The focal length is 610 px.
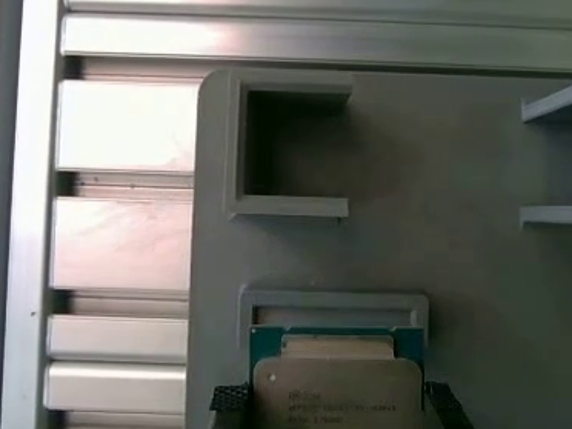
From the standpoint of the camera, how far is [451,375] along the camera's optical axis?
20.1 centimetres

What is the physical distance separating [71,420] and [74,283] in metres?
0.046

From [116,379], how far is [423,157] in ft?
0.415

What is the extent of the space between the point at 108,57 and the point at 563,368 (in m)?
0.185

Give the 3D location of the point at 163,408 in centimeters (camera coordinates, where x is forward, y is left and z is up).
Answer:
(20.9, 4.1, -6.4)

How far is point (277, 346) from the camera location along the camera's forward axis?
164mm

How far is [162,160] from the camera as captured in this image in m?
0.207

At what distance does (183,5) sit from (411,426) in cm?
15.1

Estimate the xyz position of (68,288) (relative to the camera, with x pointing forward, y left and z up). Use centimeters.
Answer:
(20.9, 7.3, -2.5)

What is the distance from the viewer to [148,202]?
208 millimetres

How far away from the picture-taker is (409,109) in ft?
0.654

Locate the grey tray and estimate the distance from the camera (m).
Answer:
(502, 305), 0.200 m

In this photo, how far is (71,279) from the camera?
20.9cm

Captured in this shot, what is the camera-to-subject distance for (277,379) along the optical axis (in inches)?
6.09

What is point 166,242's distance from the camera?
208mm
